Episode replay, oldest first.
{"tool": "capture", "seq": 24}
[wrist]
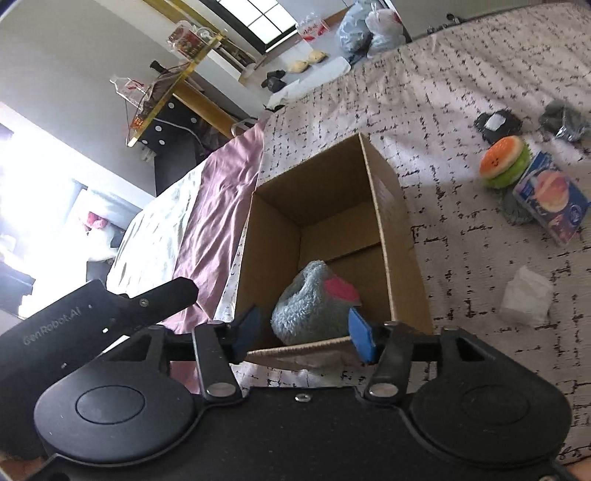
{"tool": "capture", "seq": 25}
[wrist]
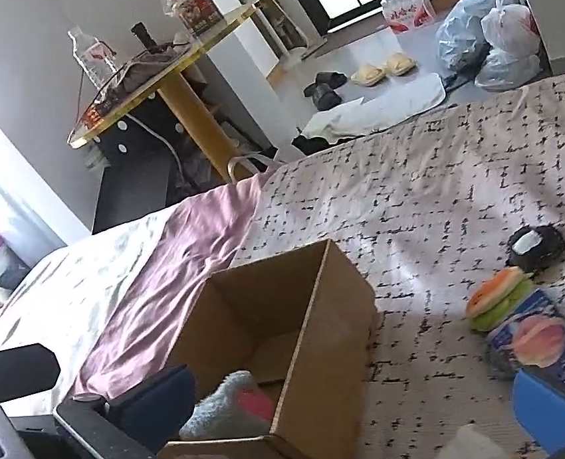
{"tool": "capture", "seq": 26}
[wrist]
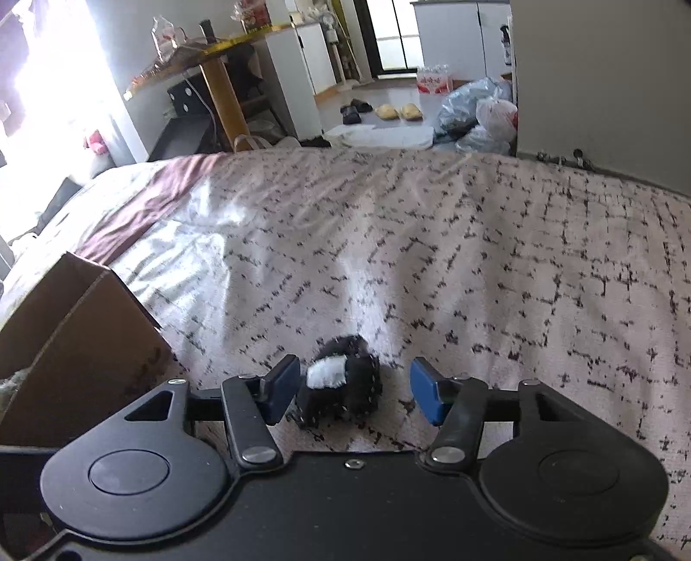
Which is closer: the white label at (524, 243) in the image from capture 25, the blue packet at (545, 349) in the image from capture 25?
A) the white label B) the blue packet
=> B
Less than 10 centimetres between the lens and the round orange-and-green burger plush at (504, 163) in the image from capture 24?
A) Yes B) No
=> B
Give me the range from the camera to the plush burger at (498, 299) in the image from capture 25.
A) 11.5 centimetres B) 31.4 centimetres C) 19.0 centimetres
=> B
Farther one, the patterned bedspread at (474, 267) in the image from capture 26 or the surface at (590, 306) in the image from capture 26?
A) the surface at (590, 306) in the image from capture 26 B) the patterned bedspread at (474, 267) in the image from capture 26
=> B
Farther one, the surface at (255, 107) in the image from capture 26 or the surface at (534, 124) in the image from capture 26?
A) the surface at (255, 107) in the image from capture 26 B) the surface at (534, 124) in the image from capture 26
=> A
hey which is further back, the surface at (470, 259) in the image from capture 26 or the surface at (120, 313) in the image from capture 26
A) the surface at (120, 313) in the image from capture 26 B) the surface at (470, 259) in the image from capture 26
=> B
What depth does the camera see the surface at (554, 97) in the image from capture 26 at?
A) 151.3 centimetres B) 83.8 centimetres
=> B
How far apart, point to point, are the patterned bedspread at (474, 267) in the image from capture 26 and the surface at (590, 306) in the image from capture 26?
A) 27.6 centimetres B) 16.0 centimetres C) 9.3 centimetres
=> C
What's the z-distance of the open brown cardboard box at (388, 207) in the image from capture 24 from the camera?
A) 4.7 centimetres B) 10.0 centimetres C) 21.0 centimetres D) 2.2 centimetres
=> C
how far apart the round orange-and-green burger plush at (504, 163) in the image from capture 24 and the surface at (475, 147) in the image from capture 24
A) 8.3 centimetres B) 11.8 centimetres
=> A
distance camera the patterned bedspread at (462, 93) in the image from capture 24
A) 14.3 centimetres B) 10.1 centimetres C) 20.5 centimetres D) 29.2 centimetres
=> D
